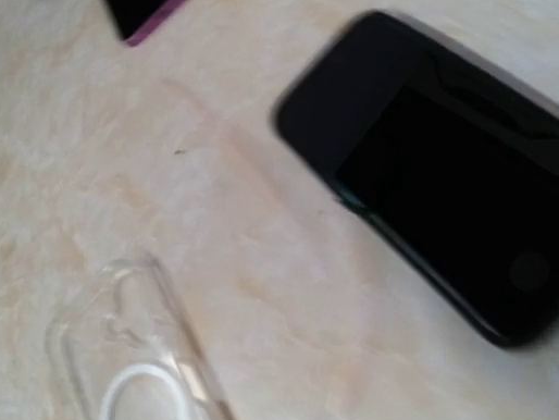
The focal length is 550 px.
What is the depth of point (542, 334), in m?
0.173
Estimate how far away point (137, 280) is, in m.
0.282
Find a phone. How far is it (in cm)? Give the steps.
Pixel: (477, 185)
Edges: (388, 241), (524, 96)
Apparent size = sqrt((524 - 388)^2 + (241 - 96)^2) = 199 px
Real size: about 7.5 cm
Distance from the camera = focal length * real size / apparent size = 550 * 7.5 / 199 = 20.7 cm
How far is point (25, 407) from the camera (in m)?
0.296
